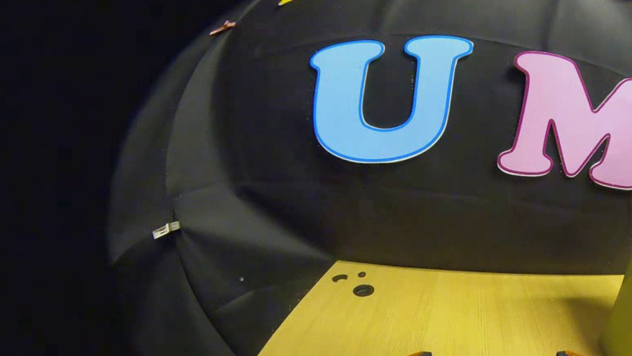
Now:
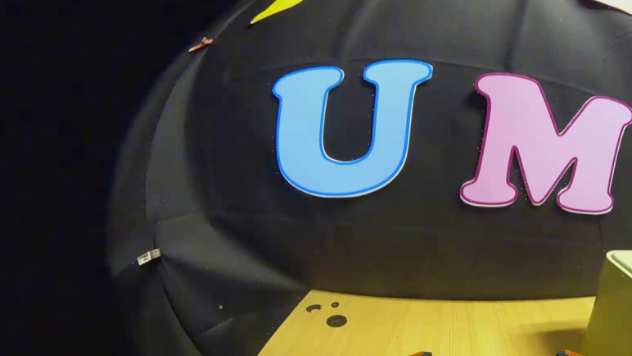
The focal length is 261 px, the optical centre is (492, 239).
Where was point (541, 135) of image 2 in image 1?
[577, 111]
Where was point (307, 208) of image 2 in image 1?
[341, 176]
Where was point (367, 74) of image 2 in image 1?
[409, 47]
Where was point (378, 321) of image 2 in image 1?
[406, 292]
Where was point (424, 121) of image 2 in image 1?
[464, 93]
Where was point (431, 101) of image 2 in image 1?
[471, 75]
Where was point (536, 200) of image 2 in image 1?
[570, 172]
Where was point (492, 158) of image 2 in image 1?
[529, 130]
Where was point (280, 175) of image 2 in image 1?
[316, 143]
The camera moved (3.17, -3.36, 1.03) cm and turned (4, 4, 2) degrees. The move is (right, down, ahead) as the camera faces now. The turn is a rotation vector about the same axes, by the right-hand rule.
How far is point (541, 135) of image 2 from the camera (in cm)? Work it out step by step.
Same point in image 1: (577, 111)
Lens distortion: too large to triangulate
Estimated depth ≈ 46.9 cm
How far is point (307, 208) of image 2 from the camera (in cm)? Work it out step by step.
Same point in image 1: (341, 176)
Lens distortion: too large to triangulate
Estimated depth ≈ 44.7 cm
